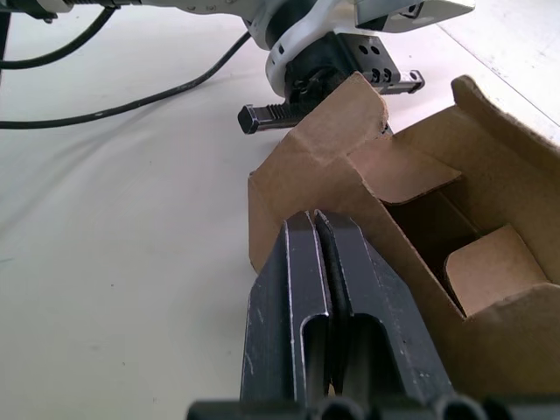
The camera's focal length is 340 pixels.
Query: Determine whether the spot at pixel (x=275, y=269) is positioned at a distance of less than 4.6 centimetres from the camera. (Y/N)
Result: N.
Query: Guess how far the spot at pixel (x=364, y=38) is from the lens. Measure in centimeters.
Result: About 18.8 centimetres.
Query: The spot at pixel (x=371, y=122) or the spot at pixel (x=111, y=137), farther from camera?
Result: It's the spot at pixel (x=111, y=137).
